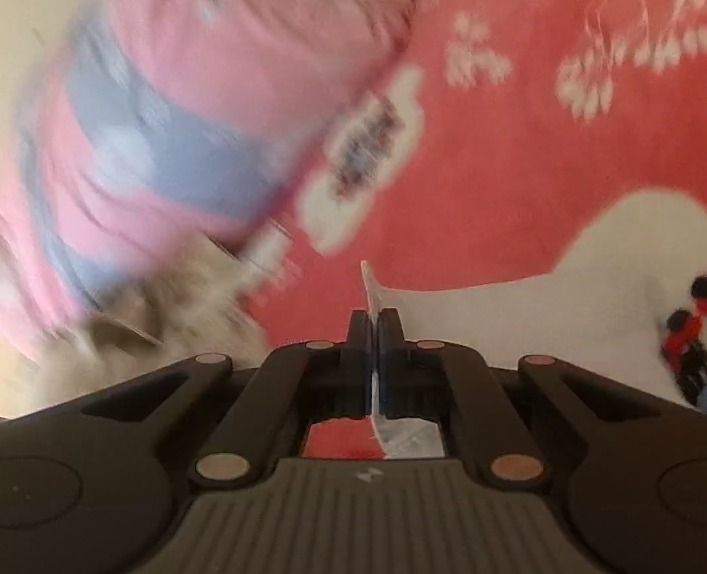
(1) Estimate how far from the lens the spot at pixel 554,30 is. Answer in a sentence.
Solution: Its depth is about 309 mm.
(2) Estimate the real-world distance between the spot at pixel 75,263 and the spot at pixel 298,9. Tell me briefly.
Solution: Best guess: 528 mm.
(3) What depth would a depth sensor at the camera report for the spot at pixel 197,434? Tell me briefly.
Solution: 75 mm.
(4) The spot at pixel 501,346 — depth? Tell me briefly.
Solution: Depth: 227 mm.
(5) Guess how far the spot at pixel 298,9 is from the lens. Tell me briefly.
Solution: 555 mm from the camera.
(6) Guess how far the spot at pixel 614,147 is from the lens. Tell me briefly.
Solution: 220 mm, roughly.
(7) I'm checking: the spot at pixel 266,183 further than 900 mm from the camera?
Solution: No.
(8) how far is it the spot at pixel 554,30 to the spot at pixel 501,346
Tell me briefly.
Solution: ~243 mm
